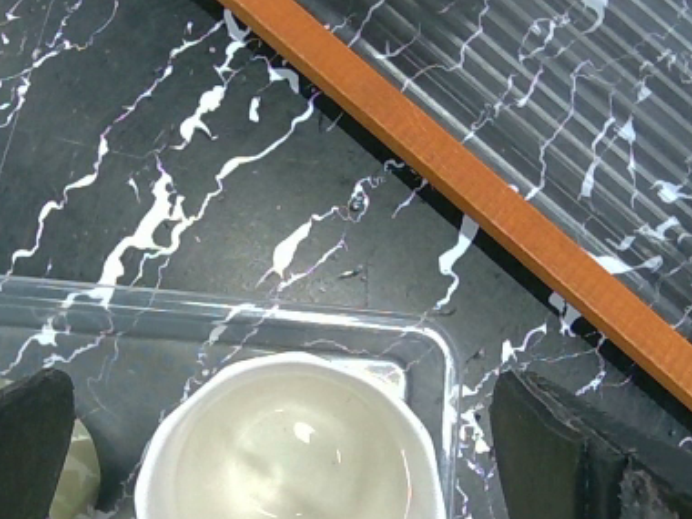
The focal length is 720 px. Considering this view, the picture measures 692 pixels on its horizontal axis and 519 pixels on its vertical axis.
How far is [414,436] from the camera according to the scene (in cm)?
19.5

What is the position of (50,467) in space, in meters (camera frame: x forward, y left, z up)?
(0.131, 0.056, -0.039)

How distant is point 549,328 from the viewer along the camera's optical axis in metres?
0.320

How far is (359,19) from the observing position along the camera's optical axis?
33.3 centimetres

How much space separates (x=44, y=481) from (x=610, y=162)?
285 millimetres

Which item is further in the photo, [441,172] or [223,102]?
[223,102]

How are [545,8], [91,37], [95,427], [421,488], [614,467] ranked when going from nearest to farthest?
[614,467]
[421,488]
[95,427]
[91,37]
[545,8]

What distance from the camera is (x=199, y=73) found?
32.1 cm

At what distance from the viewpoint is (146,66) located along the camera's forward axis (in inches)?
12.57

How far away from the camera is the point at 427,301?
0.316m

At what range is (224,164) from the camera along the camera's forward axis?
316 mm

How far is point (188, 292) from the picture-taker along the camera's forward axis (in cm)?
30.4

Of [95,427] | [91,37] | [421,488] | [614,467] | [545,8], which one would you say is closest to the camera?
[614,467]

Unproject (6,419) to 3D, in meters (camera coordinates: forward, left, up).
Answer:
(0.112, 0.055, -0.026)

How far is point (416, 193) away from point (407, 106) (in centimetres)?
4.1

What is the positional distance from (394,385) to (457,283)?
53mm

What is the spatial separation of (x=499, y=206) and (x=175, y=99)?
0.487 ft

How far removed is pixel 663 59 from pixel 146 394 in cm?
28.2

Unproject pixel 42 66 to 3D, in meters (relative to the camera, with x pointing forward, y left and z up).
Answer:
(0.314, 0.134, 0.085)

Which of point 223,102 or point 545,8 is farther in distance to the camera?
point 545,8

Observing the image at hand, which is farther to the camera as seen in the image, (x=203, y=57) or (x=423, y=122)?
(x=203, y=57)

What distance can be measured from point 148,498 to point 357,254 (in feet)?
0.519

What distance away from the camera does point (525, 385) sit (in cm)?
13.1
